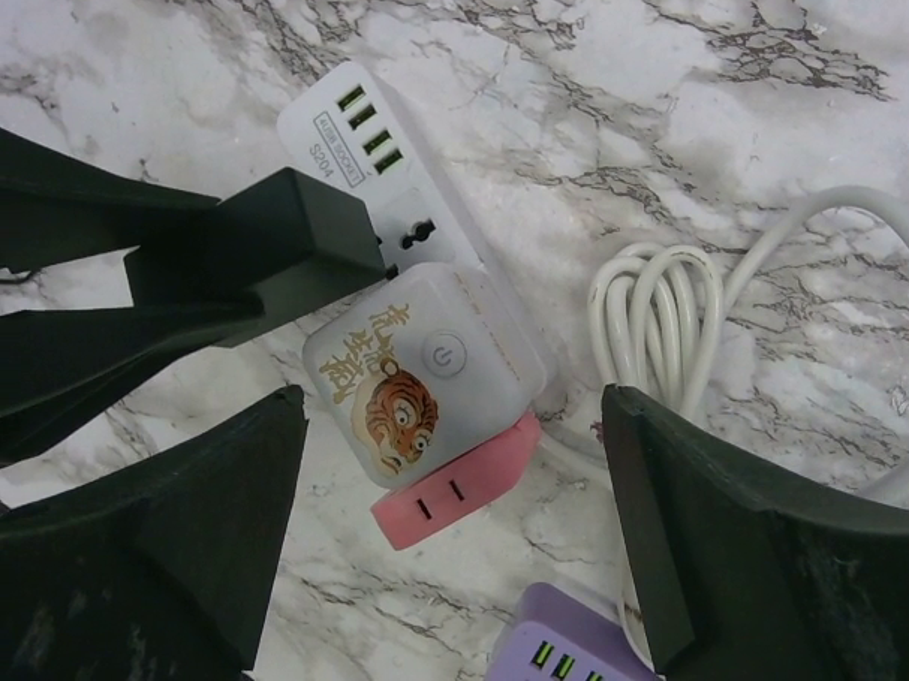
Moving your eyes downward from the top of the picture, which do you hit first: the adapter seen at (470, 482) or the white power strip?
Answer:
the white power strip
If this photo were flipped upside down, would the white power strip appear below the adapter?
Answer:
yes
